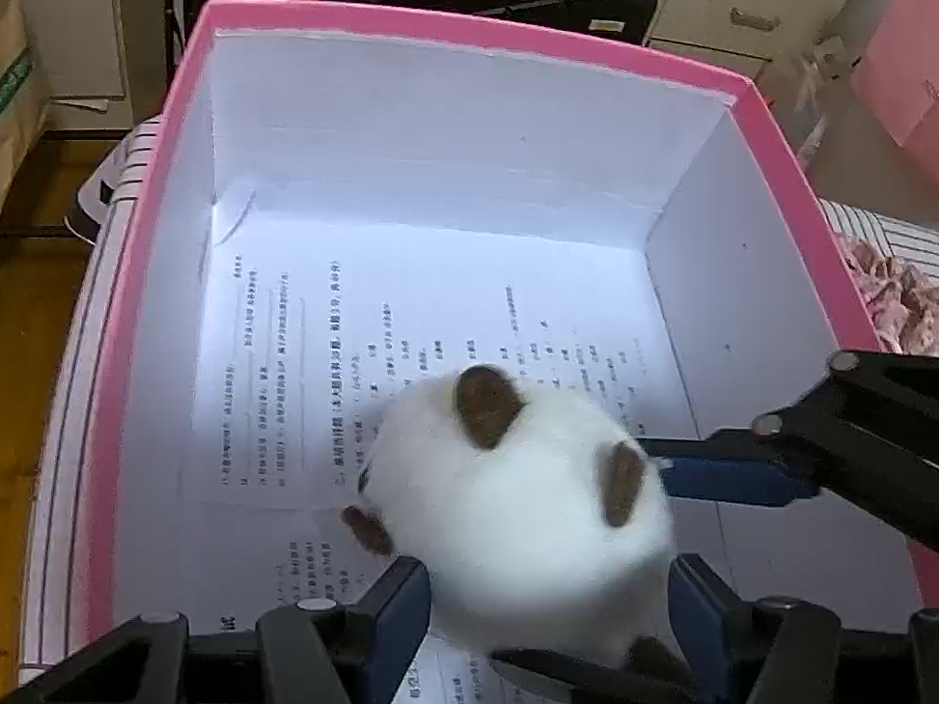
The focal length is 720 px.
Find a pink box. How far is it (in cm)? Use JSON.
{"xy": [441, 25], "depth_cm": 22.1}
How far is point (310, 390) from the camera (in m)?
0.26
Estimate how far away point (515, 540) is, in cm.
15.2
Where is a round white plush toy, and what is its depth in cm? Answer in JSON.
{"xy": [528, 522], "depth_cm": 15.2}
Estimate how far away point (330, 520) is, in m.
0.24
